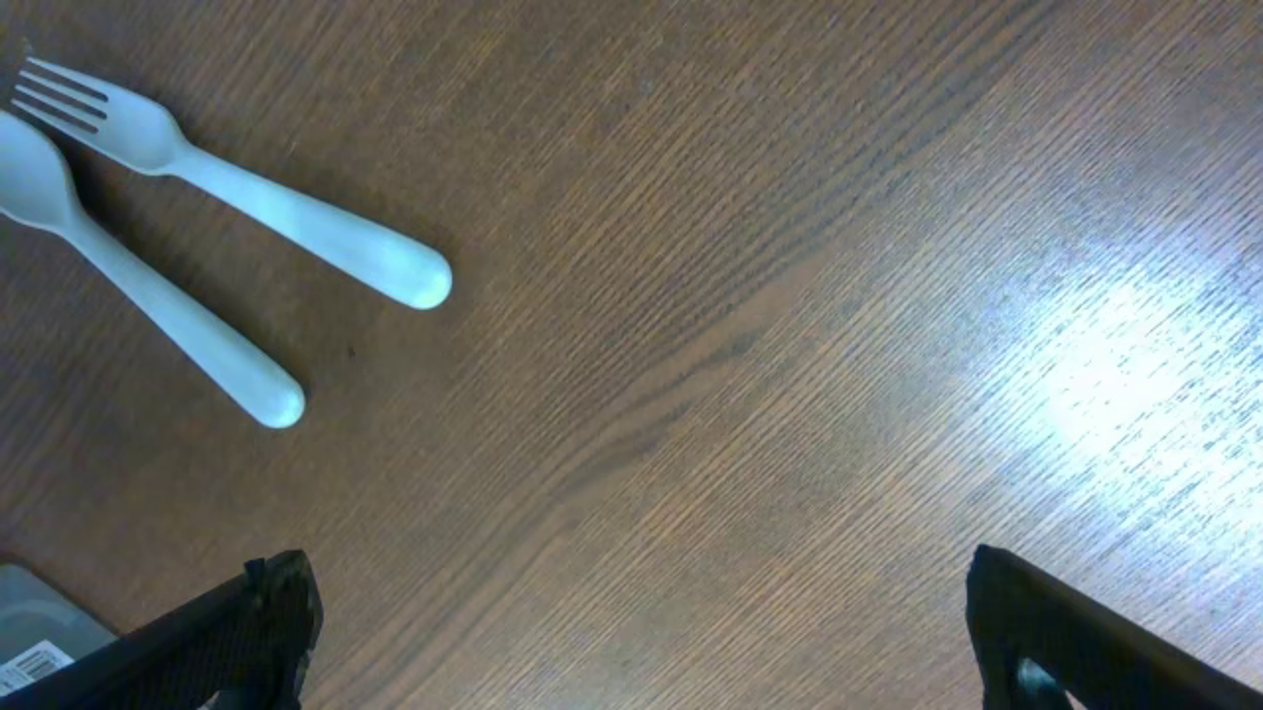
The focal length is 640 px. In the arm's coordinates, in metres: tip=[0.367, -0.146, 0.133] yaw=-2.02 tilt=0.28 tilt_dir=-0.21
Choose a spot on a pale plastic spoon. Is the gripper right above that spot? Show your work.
Pale plastic spoon: at (42, 206)
Where the gripper would land: (653, 389)
Offset right in the picture ≈ -0.221 m
Offset up in the picture ≈ 0.064 m
Picture right, in the arm's axes = (cos(yaw), sin(yaw)) = (cos(-2.02), sin(-2.02)) = (-0.434, -0.901)
Picture up, in the arm's axes = (-sin(yaw), cos(yaw)) = (0.901, -0.434)
Move = offset right · picture right + offset up · picture up = -0.221 · (-0.434, -0.901) + 0.064 · (0.901, -0.434) = (0.154, 0.171) m
Goal = tip + move = (0.367, -0.146) + (0.154, 0.171) = (0.521, 0.025) m
Length of the move = √(0.154² + 0.171²) = 0.230 m
Lined up (within 0.02 m)? 0.230 ≥ 0.02, so no
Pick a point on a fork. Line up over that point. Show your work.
Fork: at (129, 129)
Where the gripper would land: (653, 389)
Offset right in the picture ≈ -0.185 m
Offset up in the picture ≈ 0.091 m
Picture right, in the arm's axes = (cos(yaw), sin(yaw)) = (cos(-2.02), sin(-2.02)) = (-0.434, -0.901)
Picture up, in the arm's axes = (-sin(yaw), cos(yaw)) = (0.901, -0.434)
Move = offset right · picture right + offset up · picture up = -0.185 · (-0.434, -0.901) + 0.091 · (0.901, -0.434) = (0.162, 0.127) m
Goal = tip + move = (0.367, -0.146) + (0.162, 0.127) = (0.529, -0.019) m
Length of the move = √(0.162² + 0.127²) = 0.206 m
Already lined up (within 0.02 m)? 0.206 ≥ 0.02, so no
